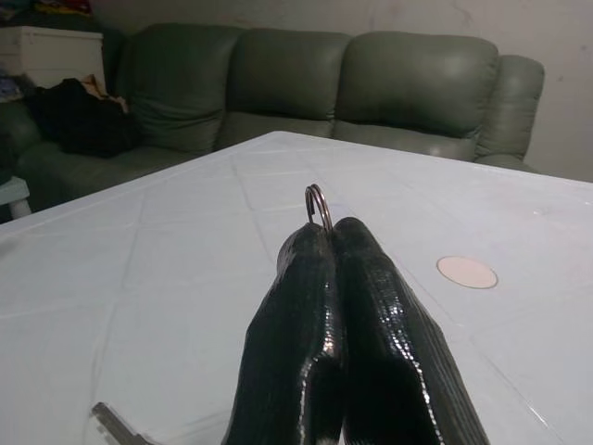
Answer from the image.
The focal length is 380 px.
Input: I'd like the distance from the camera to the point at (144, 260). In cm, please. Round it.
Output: Around 30 centimeters.
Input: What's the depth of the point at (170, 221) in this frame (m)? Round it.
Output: Around 0.37 meters.
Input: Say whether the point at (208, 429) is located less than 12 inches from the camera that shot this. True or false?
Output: True.
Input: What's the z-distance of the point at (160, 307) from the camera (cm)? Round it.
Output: Around 25 centimeters.
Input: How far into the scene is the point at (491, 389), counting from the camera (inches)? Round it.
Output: Around 8 inches.
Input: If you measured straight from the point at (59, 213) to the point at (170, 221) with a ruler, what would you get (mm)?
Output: Around 110 millimeters.
